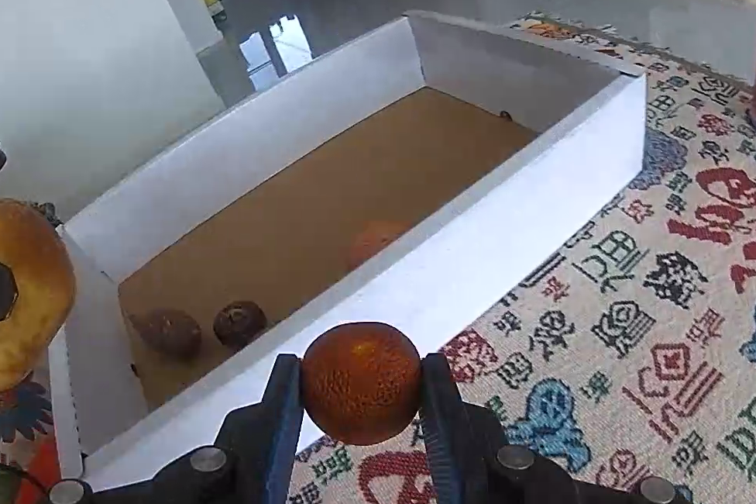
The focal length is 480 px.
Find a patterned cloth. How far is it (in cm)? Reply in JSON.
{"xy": [699, 371], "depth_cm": 24.0}
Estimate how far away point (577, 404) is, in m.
0.260
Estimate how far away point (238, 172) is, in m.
0.513
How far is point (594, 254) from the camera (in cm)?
33.1
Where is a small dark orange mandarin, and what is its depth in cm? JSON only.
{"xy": [359, 383], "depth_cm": 10.7}
